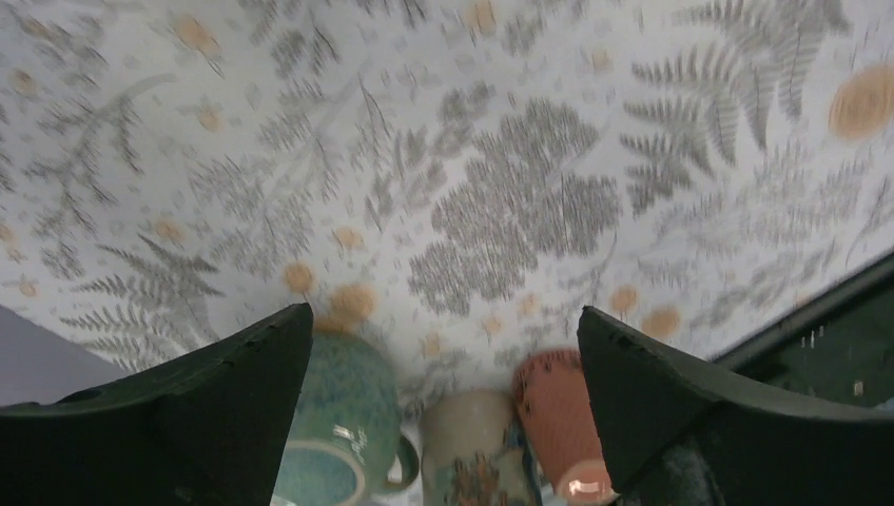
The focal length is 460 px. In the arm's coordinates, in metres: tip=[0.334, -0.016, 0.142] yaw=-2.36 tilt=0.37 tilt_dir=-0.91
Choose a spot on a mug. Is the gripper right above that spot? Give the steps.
Mug: pixel (346, 442)
Where the gripper would land: (435, 179)
Offset right in the image ~ -0.054 m
Offset up in the image ~ -0.127 m
Image right, in the arm's axes = (cos(yaw), sin(yaw)) = (cos(-2.36), sin(-2.36)) = (-0.710, -0.704)
Image up, in the arm's axes = (-sin(yaw), cos(yaw)) = (0.704, -0.710)
Move = offset right * image right + offset up * image up = -0.054 * (-0.710, -0.704) + (-0.127) * (0.704, -0.710) = (-0.051, 0.128) m
Target = tip + move = (0.334, -0.016) + (-0.051, 0.128) = (0.283, 0.112) m
Distance to move = sqrt((-0.051)**2 + 0.128**2) = 0.138 m
Lined up (within 0.02 m)? 0.138 >= 0.02, so no
